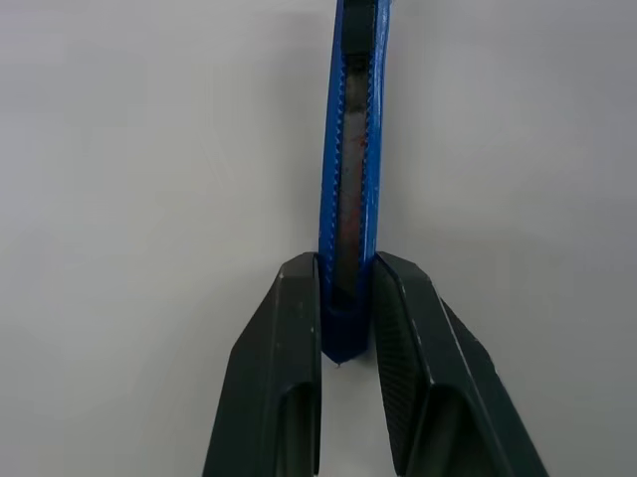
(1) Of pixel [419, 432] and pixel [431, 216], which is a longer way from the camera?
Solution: Pixel [431, 216].
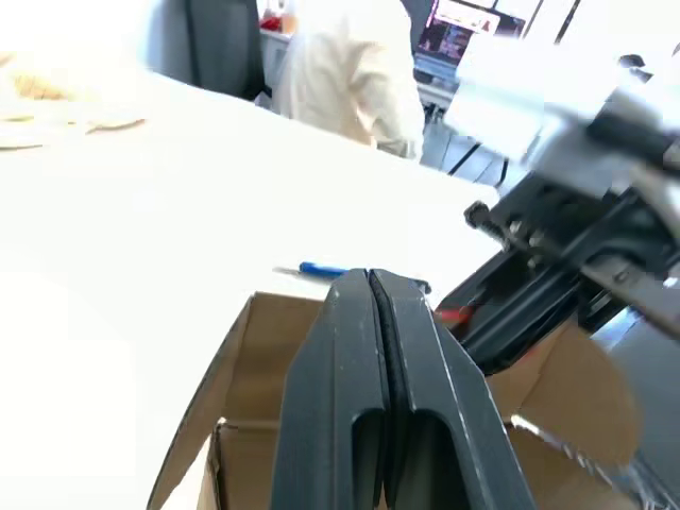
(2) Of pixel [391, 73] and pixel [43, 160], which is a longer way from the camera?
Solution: Pixel [391, 73].
